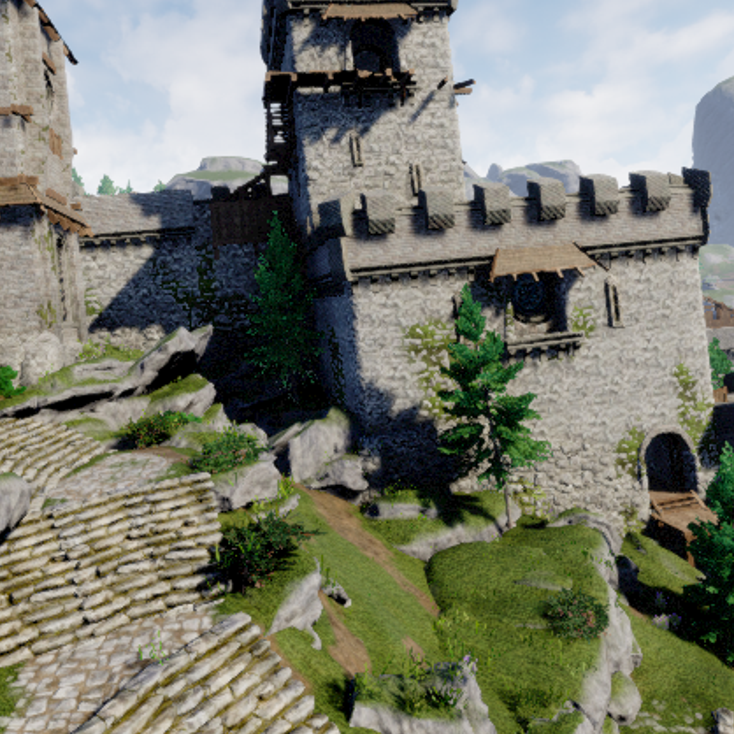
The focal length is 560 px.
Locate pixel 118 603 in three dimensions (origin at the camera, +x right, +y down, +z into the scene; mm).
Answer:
(-5451, 5050, 12838)

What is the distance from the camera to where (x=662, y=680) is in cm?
2139

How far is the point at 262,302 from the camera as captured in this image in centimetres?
3388

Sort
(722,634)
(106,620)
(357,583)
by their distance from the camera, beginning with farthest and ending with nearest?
(722,634) > (357,583) > (106,620)

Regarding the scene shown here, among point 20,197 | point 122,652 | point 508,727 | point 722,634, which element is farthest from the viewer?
point 722,634

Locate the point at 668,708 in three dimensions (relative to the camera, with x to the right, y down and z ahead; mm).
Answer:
(9635, 10759, 20406)

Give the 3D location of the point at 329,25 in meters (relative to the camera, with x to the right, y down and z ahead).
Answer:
(-2.20, -20.25, 30.71)

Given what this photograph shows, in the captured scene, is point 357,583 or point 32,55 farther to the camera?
point 32,55

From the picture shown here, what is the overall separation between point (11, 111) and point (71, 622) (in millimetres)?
18647

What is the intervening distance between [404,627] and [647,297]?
22.0 meters

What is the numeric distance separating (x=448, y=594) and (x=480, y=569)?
6.06ft

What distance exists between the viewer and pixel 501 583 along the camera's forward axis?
22.4 m

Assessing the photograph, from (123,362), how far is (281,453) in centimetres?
904

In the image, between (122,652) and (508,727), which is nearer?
(122,652)

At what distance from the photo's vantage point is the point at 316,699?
11.9 metres

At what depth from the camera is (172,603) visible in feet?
43.1

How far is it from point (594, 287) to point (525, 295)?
3574 millimetres

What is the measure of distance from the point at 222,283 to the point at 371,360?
1591cm

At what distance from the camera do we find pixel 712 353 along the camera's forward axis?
50983 mm

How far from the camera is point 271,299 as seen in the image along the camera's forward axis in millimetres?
33229

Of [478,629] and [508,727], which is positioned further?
[478,629]

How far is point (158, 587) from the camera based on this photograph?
43.9 ft

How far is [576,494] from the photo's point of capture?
30.3m
